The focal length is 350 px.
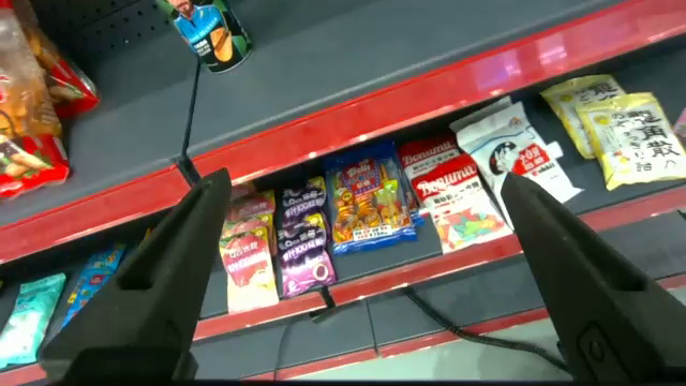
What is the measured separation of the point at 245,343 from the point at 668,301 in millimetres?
1138

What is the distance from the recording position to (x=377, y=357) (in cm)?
99.9

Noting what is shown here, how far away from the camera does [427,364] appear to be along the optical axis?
971 mm

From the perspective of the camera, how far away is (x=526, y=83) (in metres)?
0.312

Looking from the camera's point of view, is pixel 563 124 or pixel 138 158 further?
pixel 563 124

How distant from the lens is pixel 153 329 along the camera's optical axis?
0.074 m

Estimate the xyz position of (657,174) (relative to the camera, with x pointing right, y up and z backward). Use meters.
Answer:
(0.535, 0.048, -0.597)

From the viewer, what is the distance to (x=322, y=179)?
0.790 meters

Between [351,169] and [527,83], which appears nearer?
[527,83]

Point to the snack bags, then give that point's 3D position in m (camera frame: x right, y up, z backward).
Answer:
[363,204], at (0.047, -0.005, -0.713)

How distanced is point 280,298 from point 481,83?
1.816 feet

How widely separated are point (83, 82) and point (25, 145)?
131 millimetres

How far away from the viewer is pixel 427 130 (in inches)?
31.17

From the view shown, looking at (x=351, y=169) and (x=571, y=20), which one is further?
(x=351, y=169)

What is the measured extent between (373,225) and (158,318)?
61.8 centimetres

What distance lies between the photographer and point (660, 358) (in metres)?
0.064

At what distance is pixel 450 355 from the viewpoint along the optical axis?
3.165ft

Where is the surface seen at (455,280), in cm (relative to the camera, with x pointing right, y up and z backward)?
(32.4, -22.1, -100.6)
